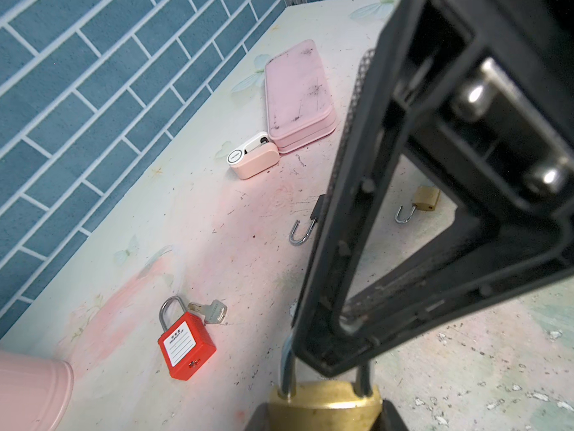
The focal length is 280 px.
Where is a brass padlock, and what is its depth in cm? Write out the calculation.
Position in the image: (323, 414)
Edge pixels: (268, 403), (379, 413)
Size in pixels = sqrt((379 - 268)**2 + (413 - 403)**2) = 111 px
Actual size ~ 3.5 cm
Depth = focal length * actual size / size in pixels = 280 * 3.5 / 111 = 8.8 cm
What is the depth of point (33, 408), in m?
0.280
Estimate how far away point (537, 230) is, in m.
0.061
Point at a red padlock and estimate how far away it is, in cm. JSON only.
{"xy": [186, 344], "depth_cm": 26.4}
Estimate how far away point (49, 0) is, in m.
0.377
